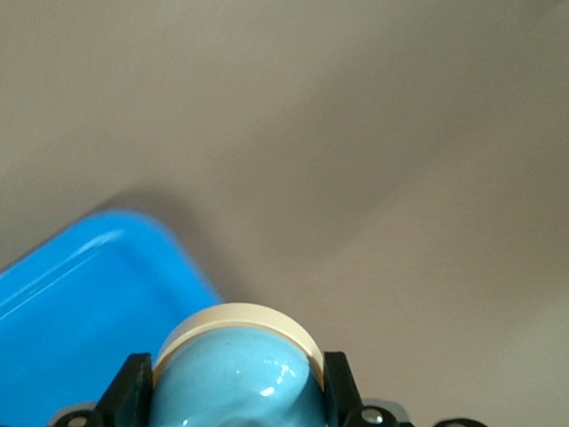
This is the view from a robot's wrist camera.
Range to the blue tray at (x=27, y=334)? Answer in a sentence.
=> Relative to the camera, the blue tray at (x=27, y=334) sits at a depth of 26.0 cm.
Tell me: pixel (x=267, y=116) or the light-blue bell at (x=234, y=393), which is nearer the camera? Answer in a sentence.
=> Weighing pixel (x=267, y=116) against the light-blue bell at (x=234, y=393) for camera distance, the nearer is the light-blue bell at (x=234, y=393).
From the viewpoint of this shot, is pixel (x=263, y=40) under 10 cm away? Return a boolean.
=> false
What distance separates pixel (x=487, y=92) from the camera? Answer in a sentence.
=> The estimated depth of pixel (x=487, y=92) from the camera is 31.6 cm.
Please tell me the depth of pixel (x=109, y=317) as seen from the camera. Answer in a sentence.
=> The depth of pixel (x=109, y=317) is 27.2 cm.
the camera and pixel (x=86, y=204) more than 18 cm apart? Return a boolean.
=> true
